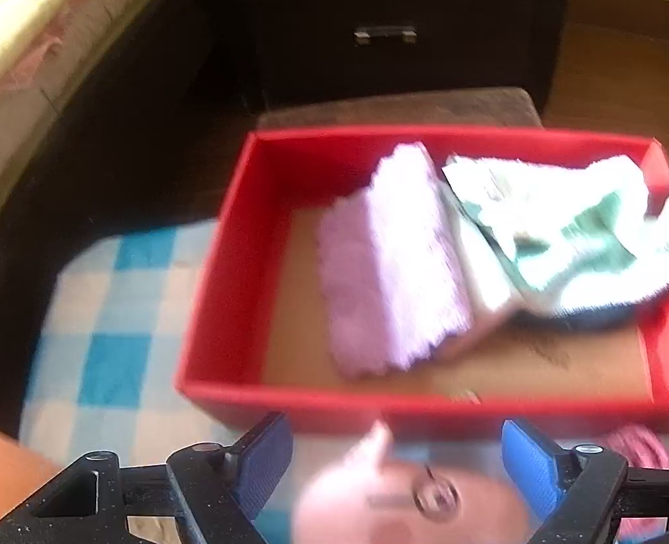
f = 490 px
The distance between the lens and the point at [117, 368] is 32.1 cm.
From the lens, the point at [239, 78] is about 80.0 cm away.
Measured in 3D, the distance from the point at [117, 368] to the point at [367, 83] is 63.2 cm.
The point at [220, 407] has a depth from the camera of 24.2 cm.
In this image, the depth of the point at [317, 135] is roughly 32.1 cm.
